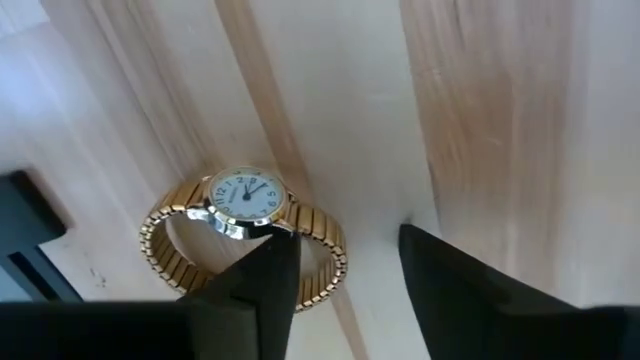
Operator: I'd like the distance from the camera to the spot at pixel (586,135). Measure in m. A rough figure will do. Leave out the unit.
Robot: 0.09
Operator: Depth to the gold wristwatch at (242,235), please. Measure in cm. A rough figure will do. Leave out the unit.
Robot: 8
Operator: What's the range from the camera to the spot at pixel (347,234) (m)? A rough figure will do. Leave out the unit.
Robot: 0.11
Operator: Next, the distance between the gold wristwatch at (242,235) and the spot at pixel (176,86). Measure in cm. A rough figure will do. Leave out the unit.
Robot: 4
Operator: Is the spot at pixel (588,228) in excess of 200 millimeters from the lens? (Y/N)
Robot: N
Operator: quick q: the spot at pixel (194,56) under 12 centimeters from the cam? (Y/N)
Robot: Y
